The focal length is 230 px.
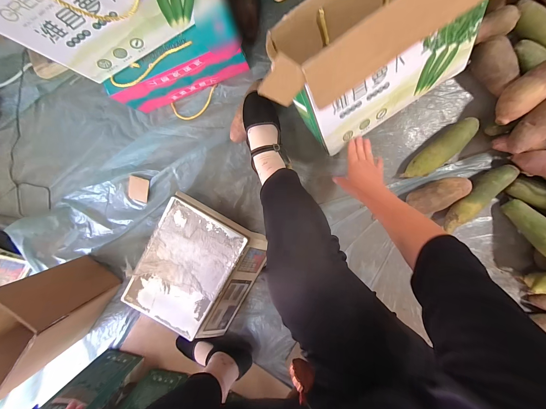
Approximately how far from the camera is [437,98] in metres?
0.614

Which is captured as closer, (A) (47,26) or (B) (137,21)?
(A) (47,26)

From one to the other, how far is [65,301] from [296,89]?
89.9 centimetres

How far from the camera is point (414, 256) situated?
350 mm

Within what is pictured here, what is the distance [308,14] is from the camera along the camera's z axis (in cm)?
44.1

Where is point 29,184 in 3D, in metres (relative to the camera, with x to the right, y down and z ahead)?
(-0.787, -0.063, 0.753)

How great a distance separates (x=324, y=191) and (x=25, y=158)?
97.5 cm

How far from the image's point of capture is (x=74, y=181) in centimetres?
74.7

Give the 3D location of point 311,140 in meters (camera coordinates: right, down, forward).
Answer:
(0.109, -0.179, 0.653)

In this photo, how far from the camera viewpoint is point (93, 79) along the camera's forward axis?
1.752ft

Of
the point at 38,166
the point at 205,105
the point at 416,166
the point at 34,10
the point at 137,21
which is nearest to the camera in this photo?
the point at 34,10

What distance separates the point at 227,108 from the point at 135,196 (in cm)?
39.3

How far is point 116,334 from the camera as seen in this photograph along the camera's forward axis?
31.42 inches

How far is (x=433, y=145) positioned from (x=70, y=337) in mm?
1127

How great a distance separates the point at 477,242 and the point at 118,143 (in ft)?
3.578

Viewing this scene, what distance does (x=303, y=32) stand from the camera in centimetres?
46.4

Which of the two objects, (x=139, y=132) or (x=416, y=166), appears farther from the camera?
(x=139, y=132)

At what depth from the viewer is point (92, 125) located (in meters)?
0.733

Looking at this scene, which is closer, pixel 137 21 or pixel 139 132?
pixel 137 21

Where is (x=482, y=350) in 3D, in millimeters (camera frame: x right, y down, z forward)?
(172, 120, 192)

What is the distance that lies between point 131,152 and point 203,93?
291mm

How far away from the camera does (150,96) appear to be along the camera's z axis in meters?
0.613

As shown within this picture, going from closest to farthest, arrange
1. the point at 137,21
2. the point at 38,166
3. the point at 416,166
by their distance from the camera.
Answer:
1. the point at 137,21
2. the point at 416,166
3. the point at 38,166
